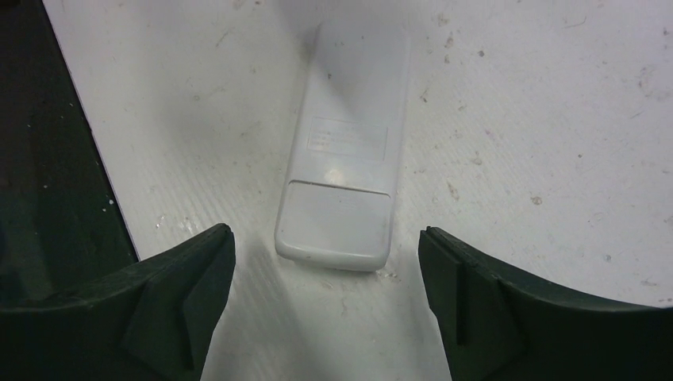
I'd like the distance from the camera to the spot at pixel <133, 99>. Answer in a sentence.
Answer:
The spot at pixel <133, 99> has a depth from the camera of 0.194 metres.
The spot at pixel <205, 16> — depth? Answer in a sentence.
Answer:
Relative to the camera, the spot at pixel <205, 16> sits at a depth of 0.212 metres.
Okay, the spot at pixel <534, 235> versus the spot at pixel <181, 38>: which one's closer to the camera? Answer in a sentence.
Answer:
Of the spot at pixel <534, 235> and the spot at pixel <181, 38>, the lower depth value goes to the spot at pixel <534, 235>.
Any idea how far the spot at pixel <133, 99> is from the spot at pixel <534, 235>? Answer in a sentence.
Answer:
The direct distance between the spot at pixel <133, 99> and the spot at pixel <534, 235> works out to 0.229 metres.
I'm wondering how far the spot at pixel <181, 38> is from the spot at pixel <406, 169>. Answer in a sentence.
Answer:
Going straight from the spot at pixel <406, 169> to the spot at pixel <181, 38> covers 0.156 metres.
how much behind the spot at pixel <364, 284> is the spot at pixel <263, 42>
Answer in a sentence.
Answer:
Taking the spot at pixel <364, 284> as the reference, the spot at pixel <263, 42> is farther away by 0.041 metres.
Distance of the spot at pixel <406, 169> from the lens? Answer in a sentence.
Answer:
In this image, the depth of the spot at pixel <406, 169> is roughly 0.184 metres.
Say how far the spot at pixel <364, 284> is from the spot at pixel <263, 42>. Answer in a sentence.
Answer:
A straight line from the spot at pixel <364, 284> to the spot at pixel <263, 42> would be 0.152 metres long.
